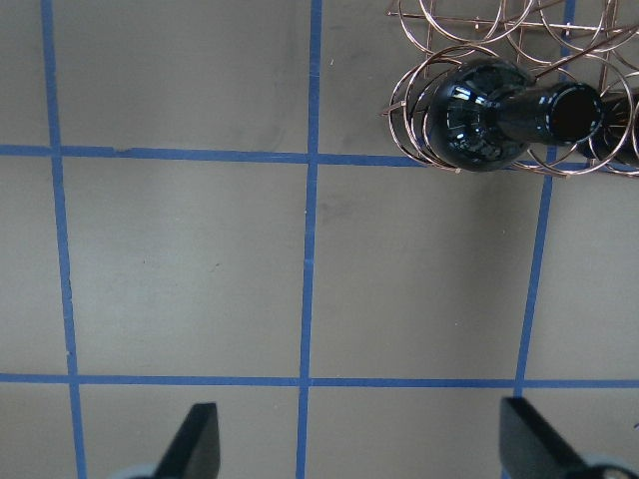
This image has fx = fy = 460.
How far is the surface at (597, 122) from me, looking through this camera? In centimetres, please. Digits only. 19.9
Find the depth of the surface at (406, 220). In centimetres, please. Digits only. 46.5
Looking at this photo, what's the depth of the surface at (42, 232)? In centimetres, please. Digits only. 45.3
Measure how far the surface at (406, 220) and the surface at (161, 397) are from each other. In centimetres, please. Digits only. 32.3
